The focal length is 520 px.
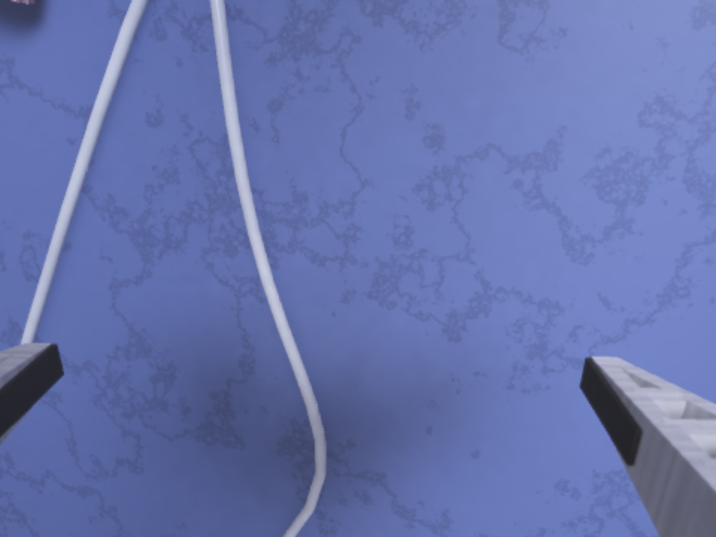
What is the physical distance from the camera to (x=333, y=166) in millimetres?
232

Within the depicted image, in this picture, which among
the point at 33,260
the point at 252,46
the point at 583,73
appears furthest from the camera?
the point at 33,260

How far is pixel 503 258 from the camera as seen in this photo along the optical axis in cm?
22.5

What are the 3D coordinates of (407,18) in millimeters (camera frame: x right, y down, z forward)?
(20, -100, 206)

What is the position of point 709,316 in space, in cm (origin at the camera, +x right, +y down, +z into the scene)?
(14.6, 2.0, 21.0)

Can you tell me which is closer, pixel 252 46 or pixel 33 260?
pixel 252 46

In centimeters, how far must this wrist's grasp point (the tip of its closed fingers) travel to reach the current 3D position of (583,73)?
16.3

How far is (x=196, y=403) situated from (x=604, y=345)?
21.7 centimetres

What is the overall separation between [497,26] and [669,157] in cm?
8.3

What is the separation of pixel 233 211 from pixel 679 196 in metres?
0.194

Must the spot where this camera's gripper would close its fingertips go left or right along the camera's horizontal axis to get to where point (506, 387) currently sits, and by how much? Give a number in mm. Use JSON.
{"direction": "right", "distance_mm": 77}

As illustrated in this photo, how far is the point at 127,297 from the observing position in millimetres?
285

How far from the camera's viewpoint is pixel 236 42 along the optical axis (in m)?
0.227

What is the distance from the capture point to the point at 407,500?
0.912 ft

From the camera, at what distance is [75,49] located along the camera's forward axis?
24.8cm

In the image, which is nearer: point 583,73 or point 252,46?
point 583,73

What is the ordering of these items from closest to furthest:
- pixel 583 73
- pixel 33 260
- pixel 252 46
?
pixel 583 73 → pixel 252 46 → pixel 33 260

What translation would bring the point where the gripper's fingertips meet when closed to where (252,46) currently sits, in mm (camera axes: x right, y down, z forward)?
(-38, -115, 127)

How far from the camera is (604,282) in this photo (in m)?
0.216

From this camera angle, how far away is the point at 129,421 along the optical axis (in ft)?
1.028

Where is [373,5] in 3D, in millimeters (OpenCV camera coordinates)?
(6, -106, 208)

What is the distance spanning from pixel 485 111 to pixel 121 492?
316 mm

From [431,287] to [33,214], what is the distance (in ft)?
0.713

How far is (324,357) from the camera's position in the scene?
0.867ft

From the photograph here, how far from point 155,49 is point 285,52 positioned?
6.3 cm
